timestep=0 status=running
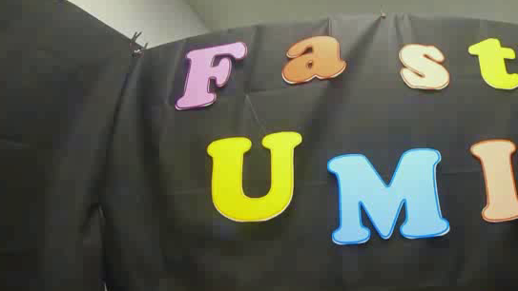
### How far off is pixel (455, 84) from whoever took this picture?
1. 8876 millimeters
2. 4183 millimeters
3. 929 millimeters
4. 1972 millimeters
3

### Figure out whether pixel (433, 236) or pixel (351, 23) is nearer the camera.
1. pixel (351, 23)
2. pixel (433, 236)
2

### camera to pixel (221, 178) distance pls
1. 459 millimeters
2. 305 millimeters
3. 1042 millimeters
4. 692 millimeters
3

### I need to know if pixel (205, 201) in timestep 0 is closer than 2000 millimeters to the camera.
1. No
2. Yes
2

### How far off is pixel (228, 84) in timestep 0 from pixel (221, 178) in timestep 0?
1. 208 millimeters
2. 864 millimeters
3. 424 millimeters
3

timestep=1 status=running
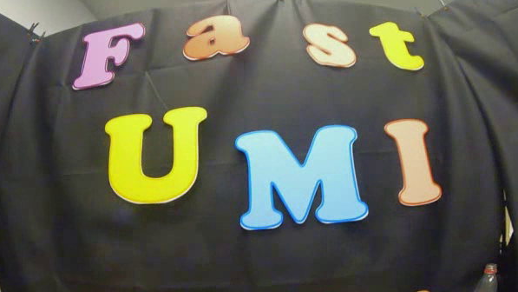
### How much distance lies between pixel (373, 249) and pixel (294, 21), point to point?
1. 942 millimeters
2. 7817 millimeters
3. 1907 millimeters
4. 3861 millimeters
1

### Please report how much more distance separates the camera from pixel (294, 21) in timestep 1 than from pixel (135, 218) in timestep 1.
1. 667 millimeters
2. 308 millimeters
2

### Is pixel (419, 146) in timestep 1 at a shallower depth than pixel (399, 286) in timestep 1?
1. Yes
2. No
2

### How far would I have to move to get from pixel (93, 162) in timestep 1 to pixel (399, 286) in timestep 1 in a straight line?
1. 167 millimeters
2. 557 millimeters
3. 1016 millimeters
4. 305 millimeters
3

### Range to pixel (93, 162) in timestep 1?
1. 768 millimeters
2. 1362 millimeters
1

